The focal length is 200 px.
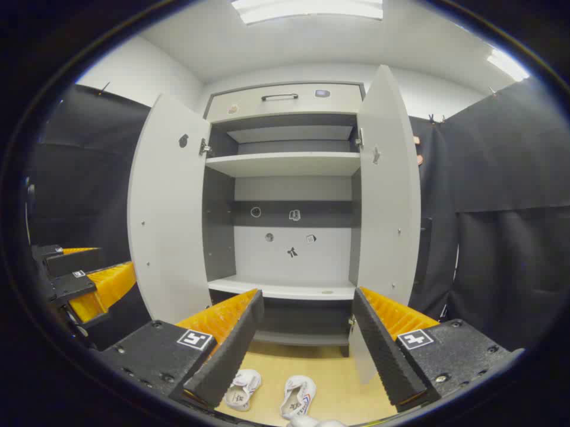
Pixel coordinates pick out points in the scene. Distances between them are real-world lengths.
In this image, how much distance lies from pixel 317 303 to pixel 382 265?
0.54 m

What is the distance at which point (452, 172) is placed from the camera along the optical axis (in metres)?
0.82

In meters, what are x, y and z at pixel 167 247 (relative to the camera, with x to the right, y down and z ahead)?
(-0.291, 0.091, 0.395)

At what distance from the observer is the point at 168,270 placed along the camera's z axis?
38.3cm

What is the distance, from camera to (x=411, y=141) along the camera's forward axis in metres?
0.21

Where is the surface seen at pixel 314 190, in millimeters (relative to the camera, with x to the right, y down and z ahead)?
(122, -107, 768)

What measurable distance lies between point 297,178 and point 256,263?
17.73 inches

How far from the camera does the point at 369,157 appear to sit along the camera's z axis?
0.40 meters

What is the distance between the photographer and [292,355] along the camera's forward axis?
511mm

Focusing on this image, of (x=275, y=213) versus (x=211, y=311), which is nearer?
(x=211, y=311)

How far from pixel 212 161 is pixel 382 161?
49.5cm

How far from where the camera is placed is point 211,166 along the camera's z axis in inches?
24.14

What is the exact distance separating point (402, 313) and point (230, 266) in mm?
757

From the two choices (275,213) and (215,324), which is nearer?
(215,324)

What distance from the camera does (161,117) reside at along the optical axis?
0.33 meters

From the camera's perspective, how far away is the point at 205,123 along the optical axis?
52.7 centimetres

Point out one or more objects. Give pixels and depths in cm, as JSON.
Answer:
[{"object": "shoe cabinet", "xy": [284, 163], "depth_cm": 59.4}]
